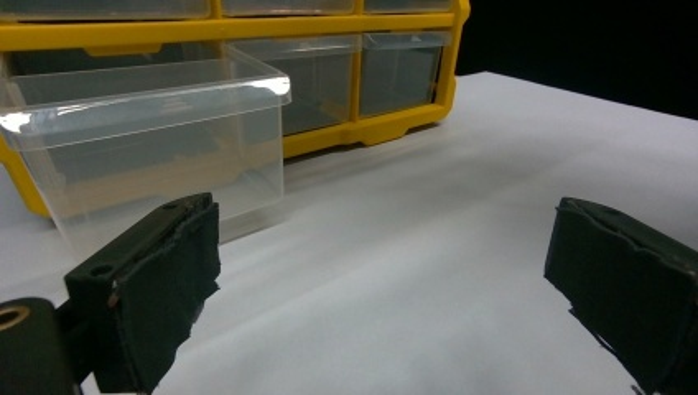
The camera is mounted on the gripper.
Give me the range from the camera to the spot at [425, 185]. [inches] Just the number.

11.7

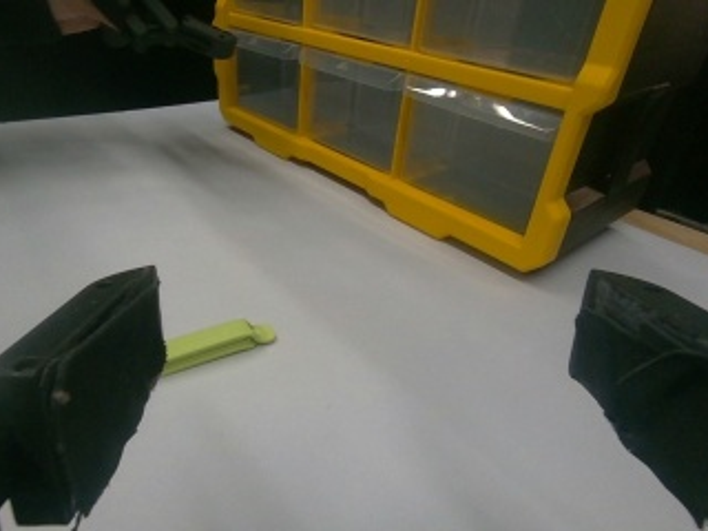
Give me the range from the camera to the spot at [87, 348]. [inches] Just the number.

2.6

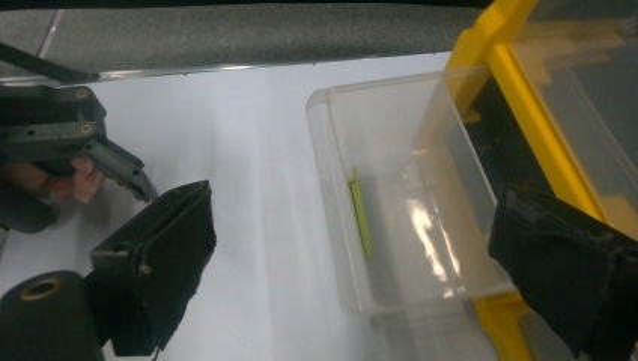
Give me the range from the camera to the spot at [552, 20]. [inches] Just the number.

6.0

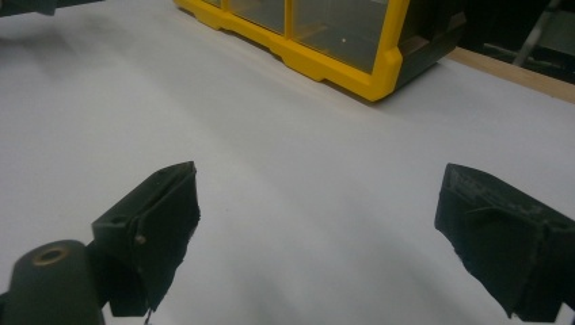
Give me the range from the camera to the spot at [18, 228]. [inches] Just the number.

7.3

